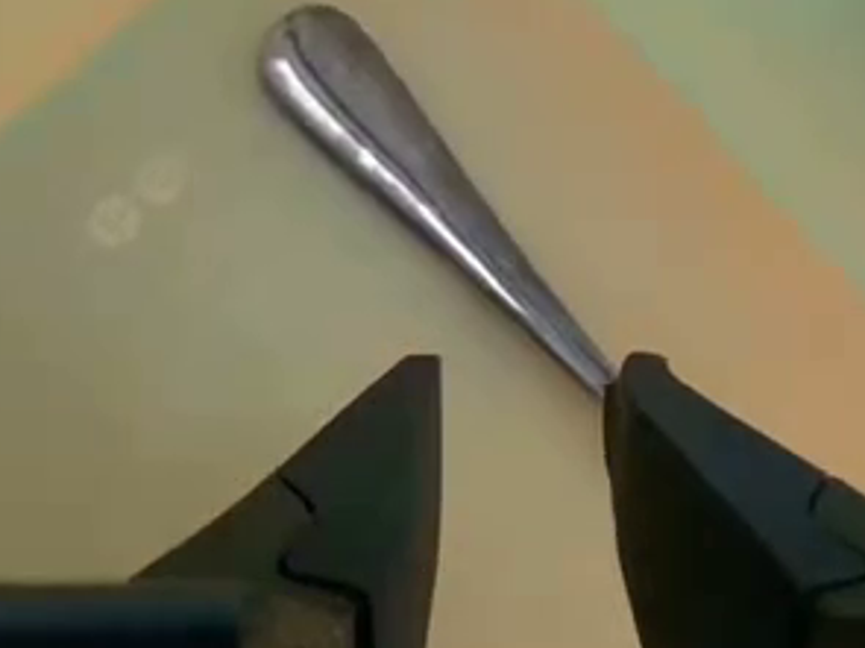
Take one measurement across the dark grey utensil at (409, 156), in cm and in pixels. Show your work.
Real span ≈ 8.3 cm
Edges: (279, 26), (588, 335)
Span in the image = √((588 − 279)² + (335 − 26)²) = 437 px
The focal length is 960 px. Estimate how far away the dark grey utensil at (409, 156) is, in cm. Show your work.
Depth = focal length × real span ÷ span in the image = 960 × 8.3 ÷ 437 = 18.2 cm
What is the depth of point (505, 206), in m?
0.187
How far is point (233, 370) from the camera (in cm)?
16.5
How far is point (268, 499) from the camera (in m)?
0.071
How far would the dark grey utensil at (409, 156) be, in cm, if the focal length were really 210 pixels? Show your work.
Depth = focal length × real span ÷ span in the image = 210 × 8.3 ÷ 437 = 4.0 cm
